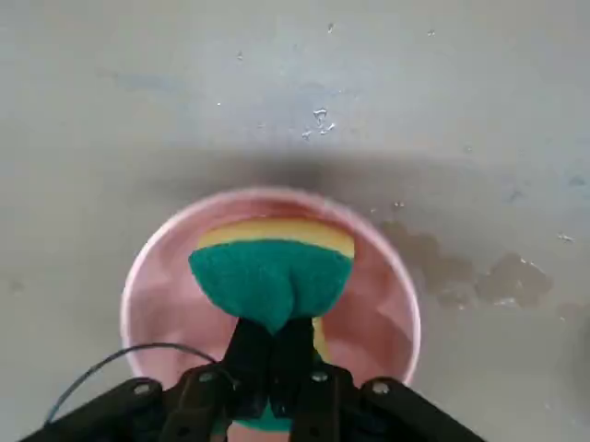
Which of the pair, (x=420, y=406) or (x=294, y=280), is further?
(x=294, y=280)

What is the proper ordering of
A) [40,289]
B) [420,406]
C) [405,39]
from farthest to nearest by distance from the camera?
[40,289] → [405,39] → [420,406]

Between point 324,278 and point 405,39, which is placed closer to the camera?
point 324,278

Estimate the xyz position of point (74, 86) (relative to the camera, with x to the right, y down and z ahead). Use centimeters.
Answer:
(-12.0, -7.4, 18.9)

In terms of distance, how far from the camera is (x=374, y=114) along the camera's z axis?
0.614 feet

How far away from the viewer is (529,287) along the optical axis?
20.8 cm

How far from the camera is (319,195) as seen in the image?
199 mm

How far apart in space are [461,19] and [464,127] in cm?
5.2

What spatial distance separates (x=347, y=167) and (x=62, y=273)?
0.18 meters

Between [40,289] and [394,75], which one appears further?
[40,289]

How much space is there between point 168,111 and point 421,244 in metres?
0.16

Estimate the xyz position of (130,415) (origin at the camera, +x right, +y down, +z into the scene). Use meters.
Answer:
(-0.044, 0.050, 0.092)

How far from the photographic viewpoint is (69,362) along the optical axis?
0.23 metres

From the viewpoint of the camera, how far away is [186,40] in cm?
18.1

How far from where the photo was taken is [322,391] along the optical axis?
95 millimetres

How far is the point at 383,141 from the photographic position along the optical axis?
0.624 ft

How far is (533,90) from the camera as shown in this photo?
0.594 ft

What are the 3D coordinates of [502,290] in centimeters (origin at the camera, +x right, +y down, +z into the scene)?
(12.1, 3.9, 20.9)

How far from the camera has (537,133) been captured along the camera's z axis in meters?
0.19

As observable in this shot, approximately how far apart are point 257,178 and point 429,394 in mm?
177

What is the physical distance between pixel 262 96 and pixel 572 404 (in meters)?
0.27

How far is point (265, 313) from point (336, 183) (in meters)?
0.09

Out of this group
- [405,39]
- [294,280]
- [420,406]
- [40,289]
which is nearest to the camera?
[420,406]
